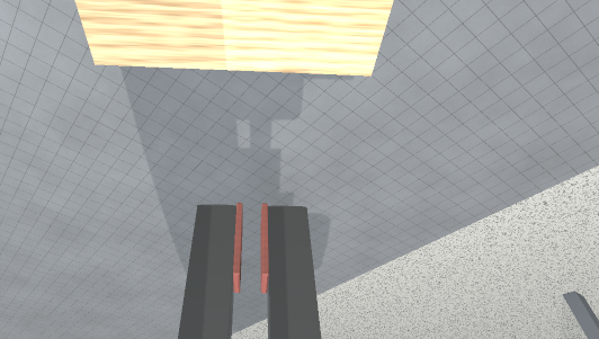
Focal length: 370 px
- From where the camera stands, is the point at (334, 206) or the point at (62, 89) closer?
- The point at (62, 89) is nearer the lens.
- I want the one farther from the camera, the point at (520, 79) or the point at (539, 194).
- My answer is the point at (539, 194).
- Depth of the point at (421, 286) from the viewer?
- Around 103.0 inches.
- The point at (449, 276) closer than the point at (180, 73)?
- No.
- How far apart, point to point, are the point at (539, 194) and the point at (520, 79)?
- ~76.3 inches
